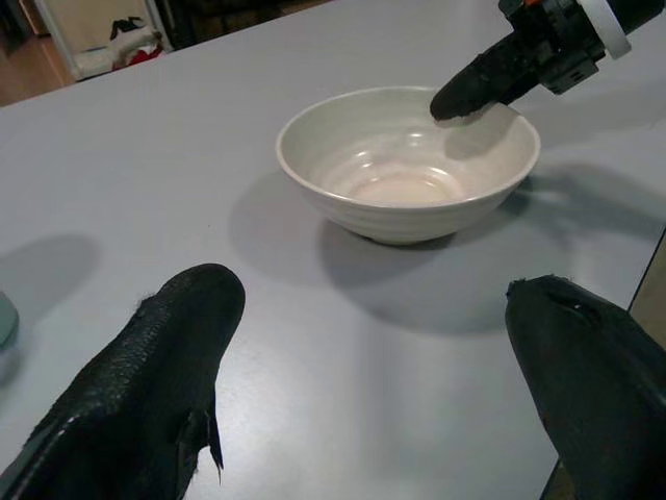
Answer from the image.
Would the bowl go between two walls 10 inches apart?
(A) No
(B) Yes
(B)

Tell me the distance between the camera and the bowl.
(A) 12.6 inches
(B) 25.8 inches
(A)

